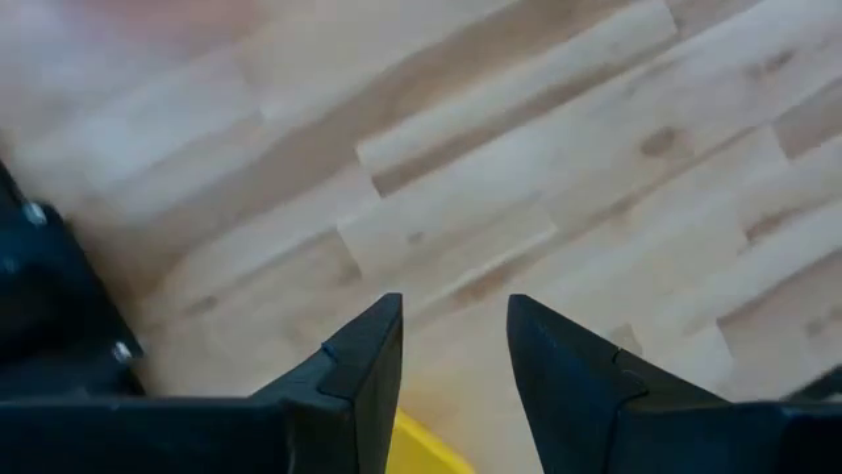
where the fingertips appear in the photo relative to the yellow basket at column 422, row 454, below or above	Above.
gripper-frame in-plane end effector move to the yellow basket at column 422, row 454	1.2 cm to the left, 21.5 cm down.
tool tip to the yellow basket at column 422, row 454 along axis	15.8 cm.
